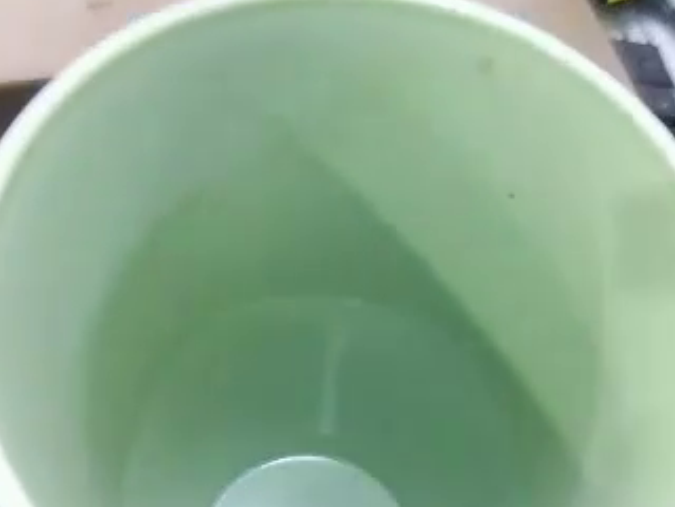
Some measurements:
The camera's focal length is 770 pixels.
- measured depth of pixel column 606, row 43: 51.9 cm
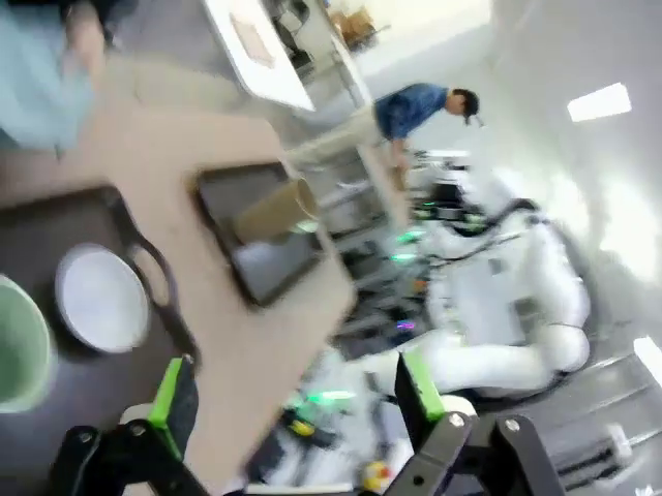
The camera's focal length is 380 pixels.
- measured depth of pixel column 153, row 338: 46.1 cm
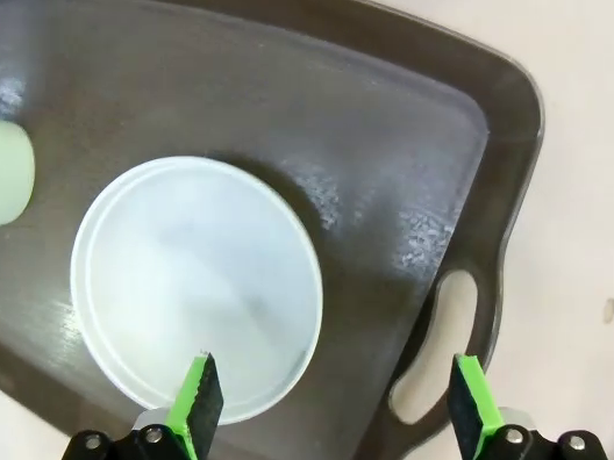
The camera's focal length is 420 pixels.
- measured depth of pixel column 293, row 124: 20.4 cm
